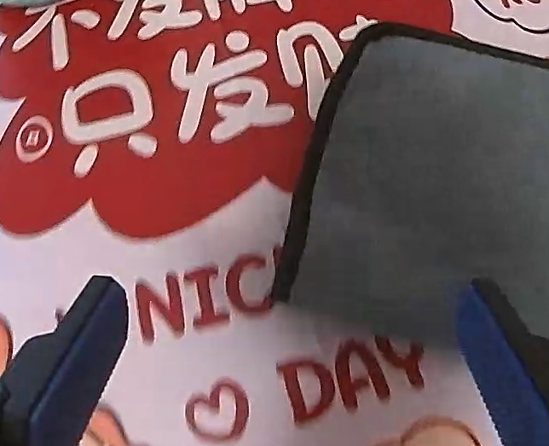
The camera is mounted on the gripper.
the surface at x=525, y=309 to the surface at x=197, y=319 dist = 16 cm
deeper of the surface at x=197, y=319 and the surface at x=32, y=114 = the surface at x=32, y=114
proximity winner the surface at x=525, y=309 vs the surface at x=401, y=128 = the surface at x=525, y=309
camera depth of the surface at x=56, y=80 = 31 cm
the surface at x=10, y=98 camera range = 31 cm
